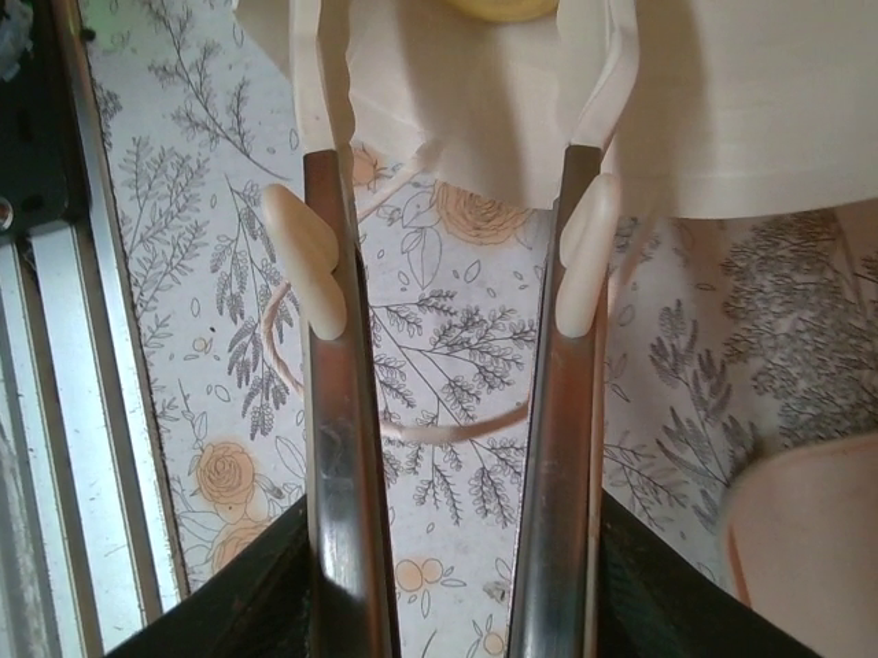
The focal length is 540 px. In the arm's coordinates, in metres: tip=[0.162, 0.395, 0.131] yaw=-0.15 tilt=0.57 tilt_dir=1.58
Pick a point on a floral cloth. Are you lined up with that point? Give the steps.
Floral cloth: pixel (742, 350)
Spot straight below the gripper: (481, 442)
Gap right in the image: about 0.101 m
Gap up in the image: about 0.033 m
Image right, in the arm's axes = (cos(yaw), sin(yaw)) = (cos(-0.15), sin(-0.15)) = (0.989, -0.149)
Image up, in the arm's axes = (-sin(yaw), cos(yaw)) = (0.149, 0.989)
Move = gap right * image right + gap up * image up = 0.101 * (0.989, -0.149) + 0.033 * (0.149, 0.989) = (0.105, 0.018) m
Goal = tip + move = (0.162, 0.395) + (0.105, 0.018) = (0.267, 0.413) m
Length of the move = sqrt(0.105^2 + 0.018^2) = 0.107 m
Lined up (within 0.02 m)? 0.107 >= 0.02, so no
